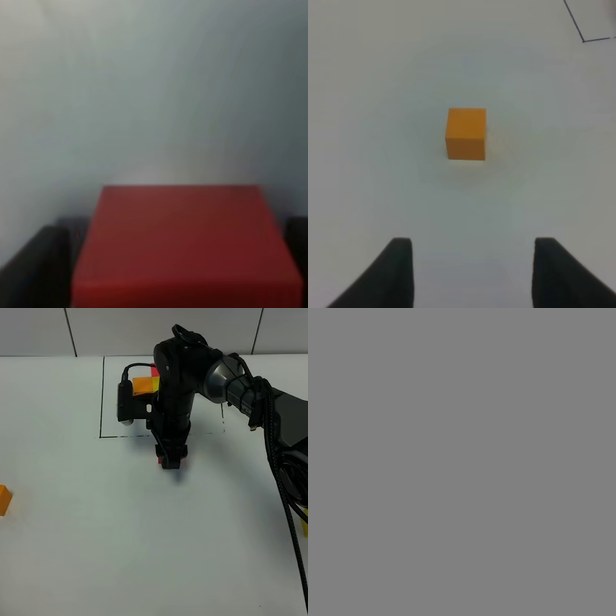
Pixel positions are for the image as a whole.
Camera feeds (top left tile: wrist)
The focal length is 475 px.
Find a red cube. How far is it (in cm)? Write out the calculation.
Pixel: (186, 250)
Edges: (82, 249), (286, 249)
Size in the image = 286 − 82 = 204 px
Physical size ≈ 4.1 cm
Depth = focal length × physical size / size in the image = 475 × 4.1 / 204 = 9.5 cm
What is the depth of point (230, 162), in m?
0.123
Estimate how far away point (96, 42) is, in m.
0.113
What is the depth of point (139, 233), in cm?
10.2
